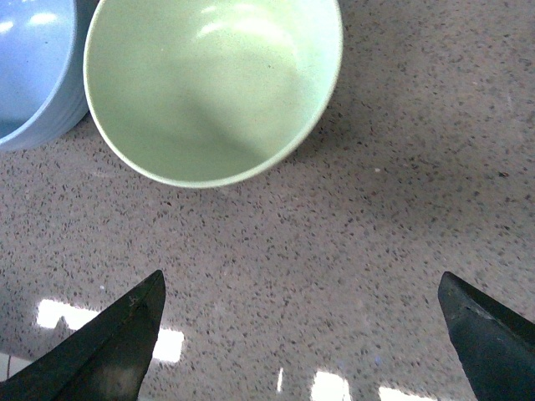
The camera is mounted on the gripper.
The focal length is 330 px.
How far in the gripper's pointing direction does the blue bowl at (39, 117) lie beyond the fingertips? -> Estimated 10.2 cm.
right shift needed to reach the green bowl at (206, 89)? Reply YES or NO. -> NO.
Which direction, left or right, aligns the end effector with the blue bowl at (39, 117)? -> Left, that's it.
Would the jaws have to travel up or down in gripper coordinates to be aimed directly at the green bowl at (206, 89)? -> You'd move up.
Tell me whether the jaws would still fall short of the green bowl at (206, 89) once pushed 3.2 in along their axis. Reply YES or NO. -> YES.
